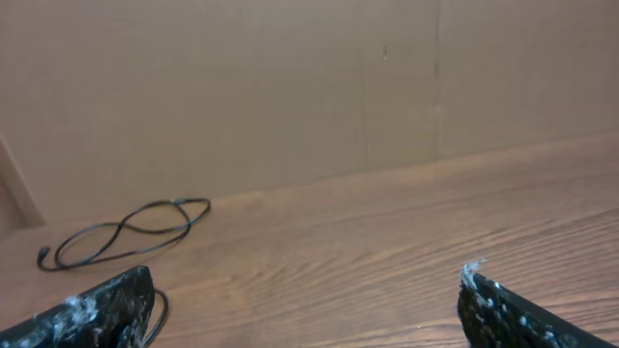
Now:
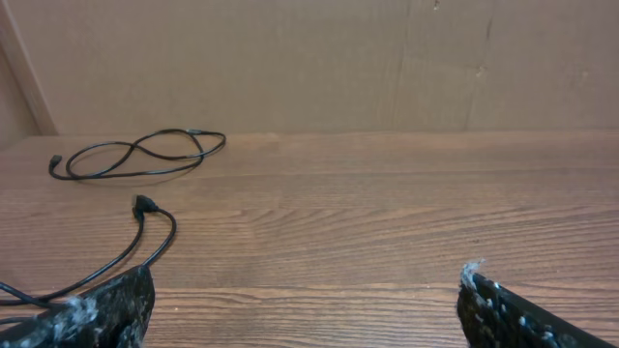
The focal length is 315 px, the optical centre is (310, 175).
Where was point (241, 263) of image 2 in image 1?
[235, 332]
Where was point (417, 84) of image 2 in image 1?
[383, 126]
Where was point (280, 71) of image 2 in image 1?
[253, 133]
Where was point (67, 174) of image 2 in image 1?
[55, 265]
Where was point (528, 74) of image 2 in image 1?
[482, 102]
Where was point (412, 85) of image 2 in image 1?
[379, 127]
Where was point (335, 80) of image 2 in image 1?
[306, 134]
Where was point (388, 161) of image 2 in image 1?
[367, 203]
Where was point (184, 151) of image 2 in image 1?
[171, 222]
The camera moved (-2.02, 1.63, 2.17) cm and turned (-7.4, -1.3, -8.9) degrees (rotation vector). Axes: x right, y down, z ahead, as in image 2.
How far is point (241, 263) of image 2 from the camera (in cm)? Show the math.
Same point in image 1: (235, 332)
Lens distortion: small
Corrected for the turn = (235, 332) rotated by (7.4, 1.3, 8.9) degrees = (227, 272)
Parallax in x = 227 - 241 = -14 px
Pixels from centre = 227 - 310 = -83 px
Depth = (focal length × move right - pixels from centre × move ahead) / parallax = (315 × (-2.02) - (-83) × 2.17) / (-14) = (-636.3 - (-180.11)) / (-14) = -456.19 / (-14) = 32.6 cm
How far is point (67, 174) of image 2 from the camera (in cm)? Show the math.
Same point in image 1: (55, 265)
Lens distortion: small
Corrected for the turn = (55, 265) rotated by (7.4, 1.3, 8.9) degrees = (64, 183)
Parallax in y = 183 - 174 = 9 px, too small to triangulate
Estimated depth ≈ 49.3 cm
